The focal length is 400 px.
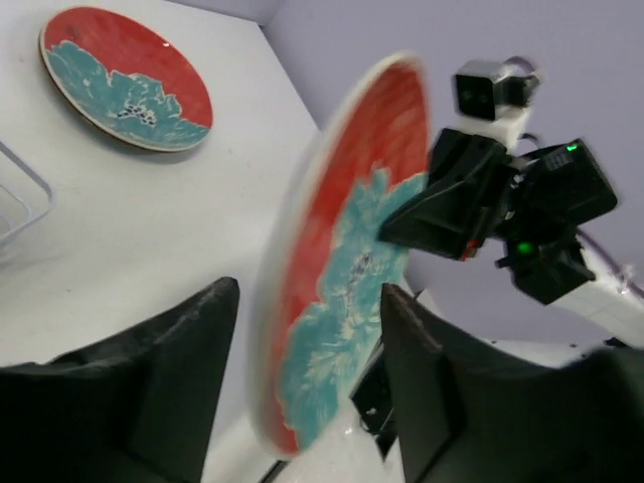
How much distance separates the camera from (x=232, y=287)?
0.144 meters

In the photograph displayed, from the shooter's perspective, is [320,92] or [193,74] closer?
[193,74]

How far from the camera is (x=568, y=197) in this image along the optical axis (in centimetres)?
34.2

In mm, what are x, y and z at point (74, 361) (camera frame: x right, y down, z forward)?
(-45, 21, 71)

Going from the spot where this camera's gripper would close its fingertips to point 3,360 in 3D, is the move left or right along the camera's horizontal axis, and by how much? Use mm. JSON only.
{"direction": "left", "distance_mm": 257}

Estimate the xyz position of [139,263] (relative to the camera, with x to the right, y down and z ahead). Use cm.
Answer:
(-20.6, 2.0, 44.5)

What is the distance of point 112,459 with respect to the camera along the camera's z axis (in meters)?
0.068

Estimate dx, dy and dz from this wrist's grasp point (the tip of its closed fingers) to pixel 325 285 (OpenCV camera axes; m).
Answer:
(0.008, 0.005, 0.067)

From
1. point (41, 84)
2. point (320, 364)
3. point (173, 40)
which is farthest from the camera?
point (173, 40)

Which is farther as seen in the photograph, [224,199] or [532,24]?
[532,24]

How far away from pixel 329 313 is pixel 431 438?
0.155 metres

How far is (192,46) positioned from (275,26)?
0.952 ft

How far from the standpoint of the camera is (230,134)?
65.1 centimetres

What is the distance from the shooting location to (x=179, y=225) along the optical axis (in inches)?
19.86

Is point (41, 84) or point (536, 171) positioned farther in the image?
point (41, 84)

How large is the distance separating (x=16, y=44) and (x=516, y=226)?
1.899 feet

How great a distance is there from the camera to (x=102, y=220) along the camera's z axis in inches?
17.08

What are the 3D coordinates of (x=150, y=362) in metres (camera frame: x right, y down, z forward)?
(-0.033, 0.023, 0.076)

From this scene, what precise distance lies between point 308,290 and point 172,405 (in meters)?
0.116

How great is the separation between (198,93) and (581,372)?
0.630 meters

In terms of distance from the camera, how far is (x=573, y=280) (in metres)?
0.390

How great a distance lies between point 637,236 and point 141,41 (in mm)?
843

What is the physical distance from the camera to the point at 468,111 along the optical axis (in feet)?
1.115

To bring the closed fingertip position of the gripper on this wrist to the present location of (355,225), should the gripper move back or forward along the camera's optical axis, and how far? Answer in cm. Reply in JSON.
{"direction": "forward", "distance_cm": 8.5}

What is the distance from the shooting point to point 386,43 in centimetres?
78.2

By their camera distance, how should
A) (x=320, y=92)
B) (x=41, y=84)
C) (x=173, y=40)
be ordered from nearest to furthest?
(x=41, y=84), (x=173, y=40), (x=320, y=92)

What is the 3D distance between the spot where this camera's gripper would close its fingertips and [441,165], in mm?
207
